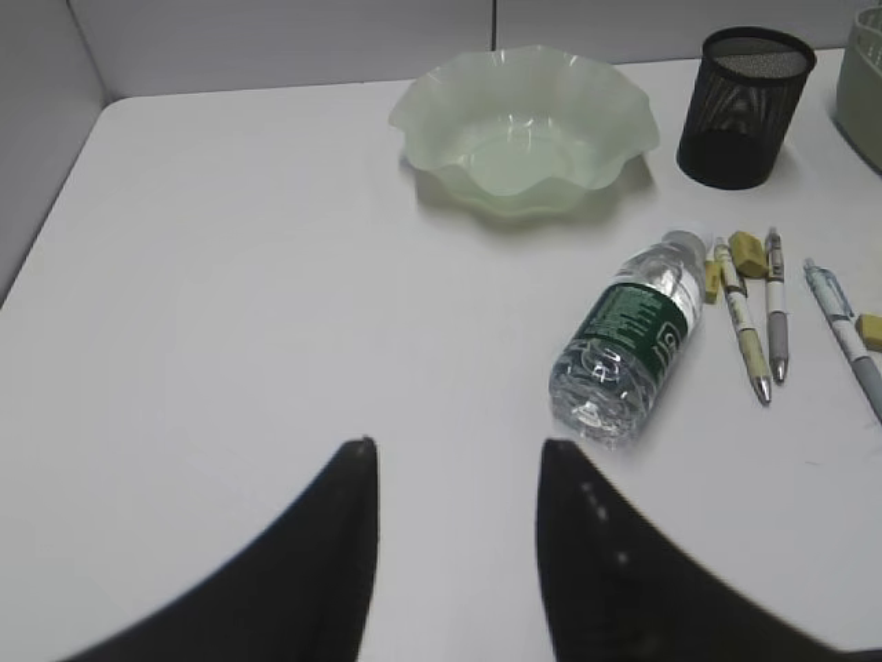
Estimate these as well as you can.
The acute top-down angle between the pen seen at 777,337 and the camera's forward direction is 19 deg.
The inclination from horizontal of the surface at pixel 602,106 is 57 deg.
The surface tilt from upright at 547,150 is 90 deg.
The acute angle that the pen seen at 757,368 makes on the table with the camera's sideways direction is 86 deg.
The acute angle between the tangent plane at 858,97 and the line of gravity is 10 deg.
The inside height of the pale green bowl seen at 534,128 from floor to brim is 5 centimeters.
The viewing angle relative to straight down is 41 deg.
